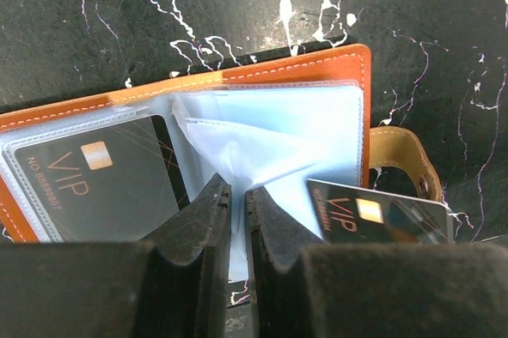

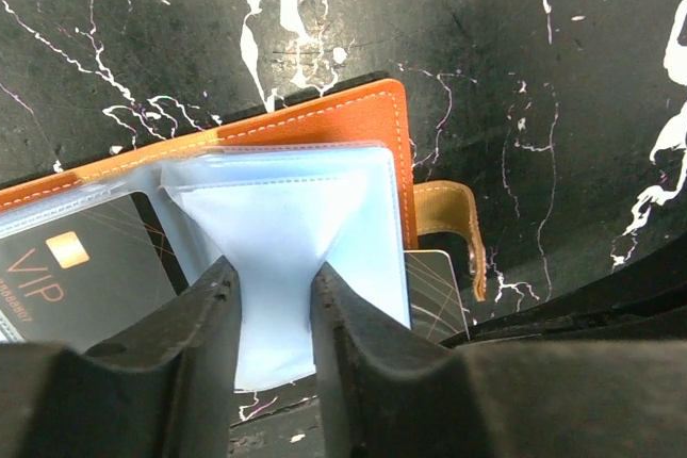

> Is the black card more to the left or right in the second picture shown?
Left.
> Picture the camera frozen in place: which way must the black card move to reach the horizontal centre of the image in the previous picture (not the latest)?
Left.
